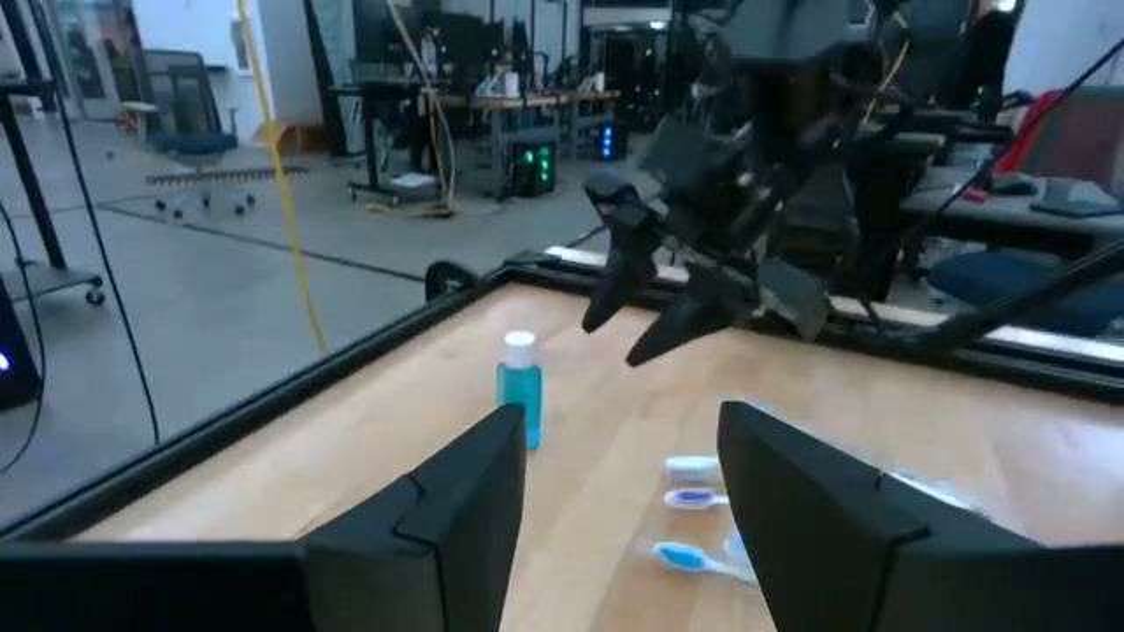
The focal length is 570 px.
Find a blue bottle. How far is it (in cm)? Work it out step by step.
Pixel: (517, 371)
Edge pixels: (497, 390), (541, 390)
Span in the image = 541 − 497 = 44 px
Actual span ≈ 3.3 cm
Distance from the camera = focal length × actual span / span in the image = 570 × 3.3 / 44 = 42.8 cm
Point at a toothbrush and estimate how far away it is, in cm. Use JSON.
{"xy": [680, 555], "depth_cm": 32.8}
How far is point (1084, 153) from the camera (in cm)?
191.1
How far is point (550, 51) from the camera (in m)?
5.34
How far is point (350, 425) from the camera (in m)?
0.46
